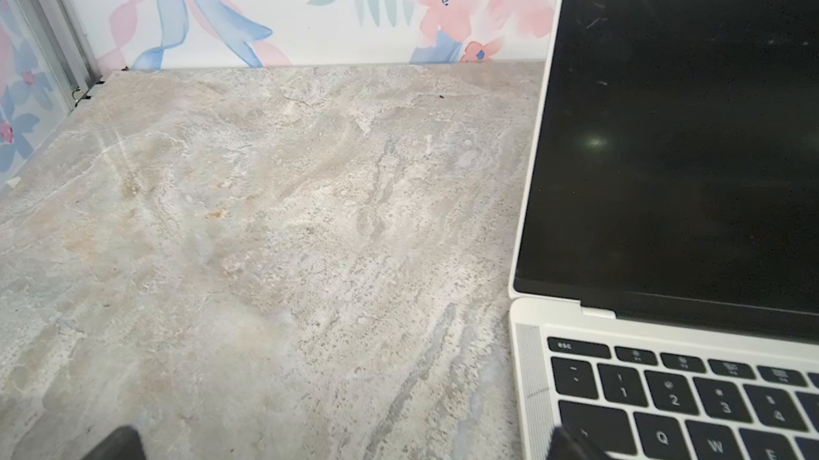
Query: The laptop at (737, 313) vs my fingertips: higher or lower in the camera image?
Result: higher
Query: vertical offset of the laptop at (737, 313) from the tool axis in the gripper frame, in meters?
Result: 0.041 m down
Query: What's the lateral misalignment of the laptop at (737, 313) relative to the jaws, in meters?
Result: 0.177 m right
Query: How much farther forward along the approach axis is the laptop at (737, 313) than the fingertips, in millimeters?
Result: ~88 mm
